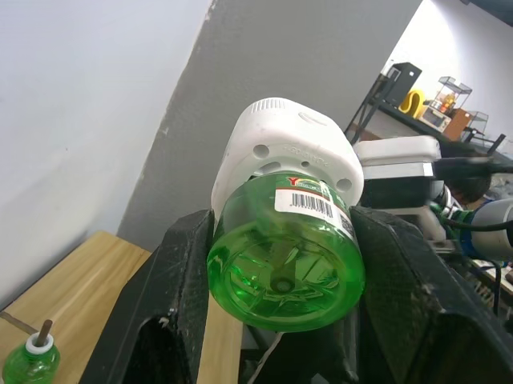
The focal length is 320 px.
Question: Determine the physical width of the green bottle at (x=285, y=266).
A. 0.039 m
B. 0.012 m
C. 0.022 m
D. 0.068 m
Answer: A

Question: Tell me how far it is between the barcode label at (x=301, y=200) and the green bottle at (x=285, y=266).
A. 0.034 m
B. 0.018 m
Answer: B

